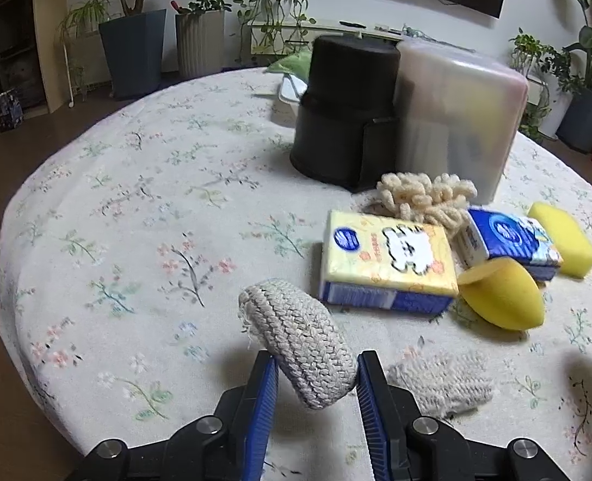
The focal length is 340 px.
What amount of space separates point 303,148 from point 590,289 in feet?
0.901

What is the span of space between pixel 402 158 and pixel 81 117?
80.09 inches

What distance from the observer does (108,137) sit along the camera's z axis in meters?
0.328

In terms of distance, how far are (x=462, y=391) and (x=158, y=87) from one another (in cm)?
223.8

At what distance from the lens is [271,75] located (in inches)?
20.12

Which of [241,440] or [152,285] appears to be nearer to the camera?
[241,440]

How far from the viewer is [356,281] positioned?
166 millimetres

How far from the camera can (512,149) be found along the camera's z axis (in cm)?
39.4

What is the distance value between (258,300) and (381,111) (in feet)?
0.598

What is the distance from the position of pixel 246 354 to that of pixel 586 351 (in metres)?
0.225

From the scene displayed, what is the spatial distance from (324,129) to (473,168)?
12.7 centimetres

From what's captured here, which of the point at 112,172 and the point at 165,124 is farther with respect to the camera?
the point at 165,124

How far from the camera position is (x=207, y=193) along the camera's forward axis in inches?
9.87

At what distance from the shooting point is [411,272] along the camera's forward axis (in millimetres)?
168

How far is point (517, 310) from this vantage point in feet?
0.502

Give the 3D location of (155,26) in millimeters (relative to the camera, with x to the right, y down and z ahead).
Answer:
(-823, -1259, 1542)

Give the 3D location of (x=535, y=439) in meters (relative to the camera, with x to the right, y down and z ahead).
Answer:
(0.123, 0.099, 0.117)

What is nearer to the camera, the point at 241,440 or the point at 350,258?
the point at 241,440

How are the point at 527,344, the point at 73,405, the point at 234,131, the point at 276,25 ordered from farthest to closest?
the point at 276,25
the point at 234,131
the point at 527,344
the point at 73,405

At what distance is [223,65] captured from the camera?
5.959 ft

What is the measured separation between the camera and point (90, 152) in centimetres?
30.2

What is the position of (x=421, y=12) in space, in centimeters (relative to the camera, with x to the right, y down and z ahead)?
(79.4, -155.3, 175.6)

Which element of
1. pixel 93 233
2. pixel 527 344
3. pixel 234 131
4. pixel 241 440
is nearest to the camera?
pixel 241 440
